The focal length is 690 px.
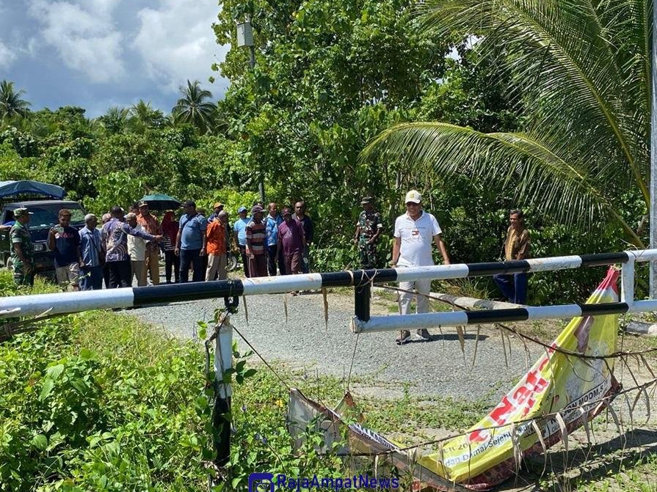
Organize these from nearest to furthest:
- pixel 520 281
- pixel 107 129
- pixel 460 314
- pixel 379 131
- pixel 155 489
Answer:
pixel 155 489, pixel 460 314, pixel 520 281, pixel 379 131, pixel 107 129

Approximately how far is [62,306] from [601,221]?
865 cm

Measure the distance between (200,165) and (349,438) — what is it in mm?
23439

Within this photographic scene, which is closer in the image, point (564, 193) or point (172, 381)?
point (172, 381)

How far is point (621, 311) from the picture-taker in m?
3.96

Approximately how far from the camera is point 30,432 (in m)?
3.27

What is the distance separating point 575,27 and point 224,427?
801cm

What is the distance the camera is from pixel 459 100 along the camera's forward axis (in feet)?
39.1

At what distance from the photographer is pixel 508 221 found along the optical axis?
12.0 metres

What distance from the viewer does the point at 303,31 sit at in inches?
534

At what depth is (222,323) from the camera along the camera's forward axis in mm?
2833

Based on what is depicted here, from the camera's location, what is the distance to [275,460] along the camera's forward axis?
306cm

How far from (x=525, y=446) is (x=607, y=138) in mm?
6660

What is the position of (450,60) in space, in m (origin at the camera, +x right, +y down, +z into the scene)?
(2.26, -3.44, 12.82)

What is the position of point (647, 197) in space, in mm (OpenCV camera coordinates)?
(4242, -644, 9213)

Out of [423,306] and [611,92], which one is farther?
[611,92]

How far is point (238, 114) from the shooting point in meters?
14.7

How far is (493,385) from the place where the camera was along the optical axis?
577cm

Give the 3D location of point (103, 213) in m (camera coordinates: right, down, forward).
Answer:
(-6.70, -0.98, 20.52)

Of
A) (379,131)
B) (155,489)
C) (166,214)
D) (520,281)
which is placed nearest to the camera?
(155,489)

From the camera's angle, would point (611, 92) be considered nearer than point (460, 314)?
No

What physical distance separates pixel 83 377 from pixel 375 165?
965cm

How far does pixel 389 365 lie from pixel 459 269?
3.21 metres
